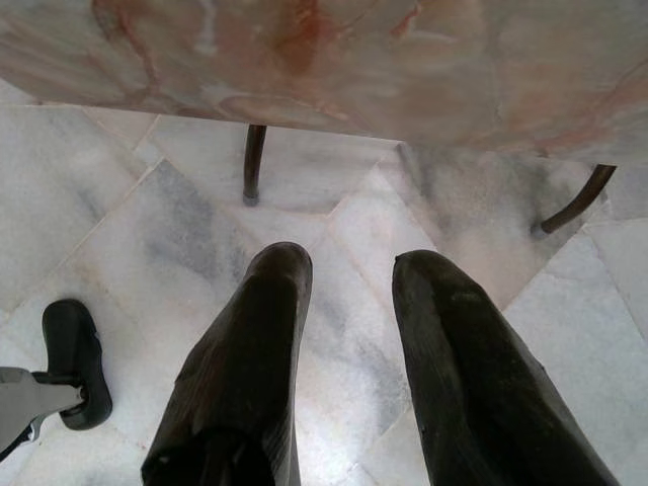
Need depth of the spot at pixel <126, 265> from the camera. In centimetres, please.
64.7 cm
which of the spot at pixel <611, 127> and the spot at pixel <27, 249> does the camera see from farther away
the spot at pixel <27, 249>
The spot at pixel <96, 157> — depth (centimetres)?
64.9 cm
